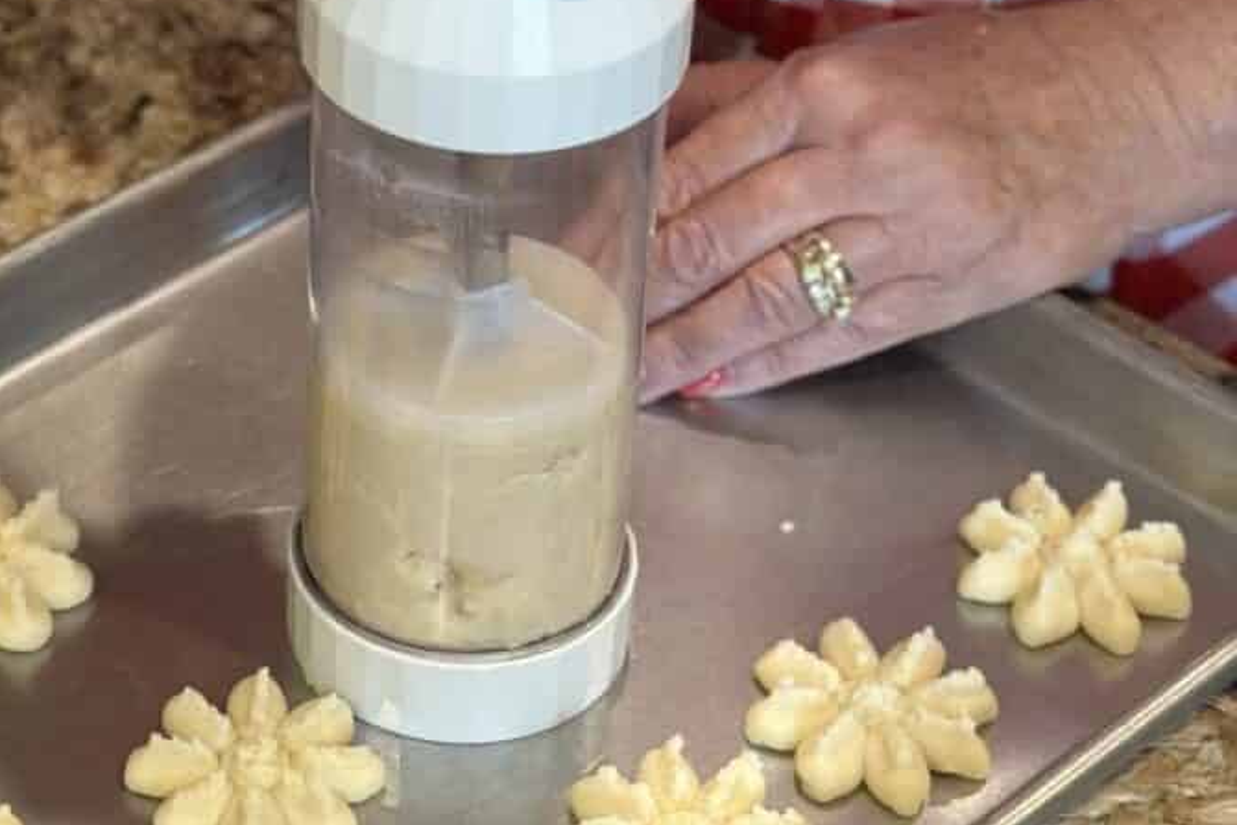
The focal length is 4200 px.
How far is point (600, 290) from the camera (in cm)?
74.5
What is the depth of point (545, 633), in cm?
75.9
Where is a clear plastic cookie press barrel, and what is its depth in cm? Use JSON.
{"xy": [471, 379], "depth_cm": 72.9}
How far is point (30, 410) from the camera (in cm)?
83.9
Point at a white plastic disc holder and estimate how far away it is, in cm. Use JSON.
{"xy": [458, 676], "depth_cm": 75.7}
